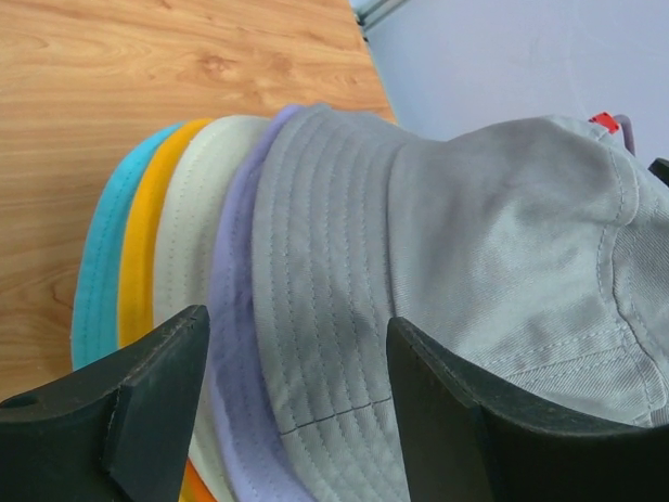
teleop check: sideways distance from claw to the hat at pixel x=502, y=234?
1. right 6.8cm 2. left 6.8cm
Answer: 1.
How far must I translate sideways so my jaws align with the brim at pixel x=320, y=254?
Answer: Right 0.8cm.
Robot self-check: advance 7cm in gripper direction; still short of the brim at pixel x=320, y=254?
1. No 2. Yes
Answer: 1.
How far should I advance the hand so its fingertips are level with the hat at pixel x=502, y=234?
1. 6.0cm 2. 2.7cm
Answer: 2.
